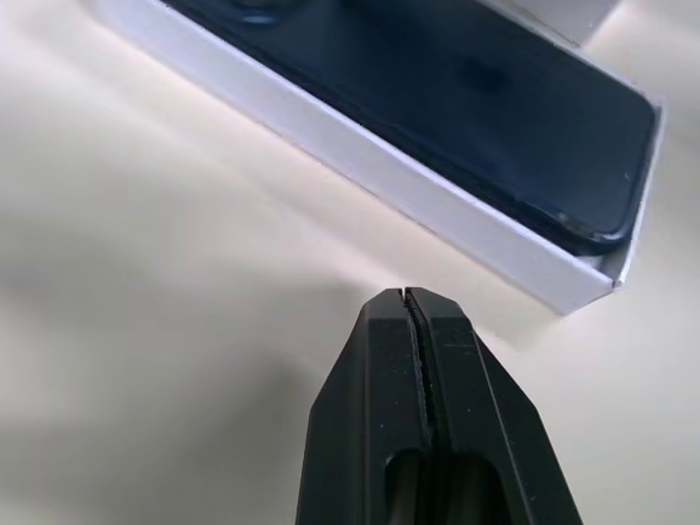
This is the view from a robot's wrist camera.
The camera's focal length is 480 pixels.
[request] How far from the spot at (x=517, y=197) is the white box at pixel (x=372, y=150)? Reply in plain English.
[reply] I get 3.9 cm.
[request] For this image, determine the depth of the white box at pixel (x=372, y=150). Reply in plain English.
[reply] Depth: 12.2 cm.
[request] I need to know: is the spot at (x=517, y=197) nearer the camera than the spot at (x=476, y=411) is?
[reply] Nope.
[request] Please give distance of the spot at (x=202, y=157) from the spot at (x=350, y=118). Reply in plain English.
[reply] 4.1 cm or so.
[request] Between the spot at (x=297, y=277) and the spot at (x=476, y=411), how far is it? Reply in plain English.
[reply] ~6.7 cm
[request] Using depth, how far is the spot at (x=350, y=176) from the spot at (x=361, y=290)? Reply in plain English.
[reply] They're about 3.4 cm apart.
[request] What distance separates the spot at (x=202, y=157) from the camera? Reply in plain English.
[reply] That's 12.8 cm.
